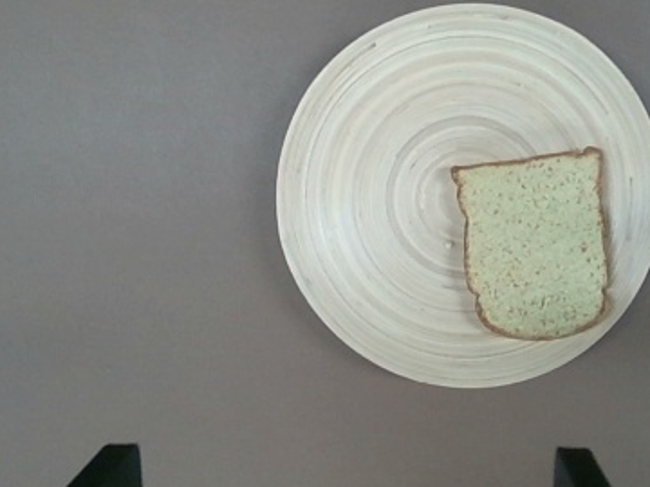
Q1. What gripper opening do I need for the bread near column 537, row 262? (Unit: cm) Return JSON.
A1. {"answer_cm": 11.1}

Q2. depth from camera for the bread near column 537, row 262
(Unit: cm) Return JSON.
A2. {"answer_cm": 55.1}

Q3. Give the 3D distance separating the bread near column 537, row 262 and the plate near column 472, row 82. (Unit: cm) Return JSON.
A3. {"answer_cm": 15.3}

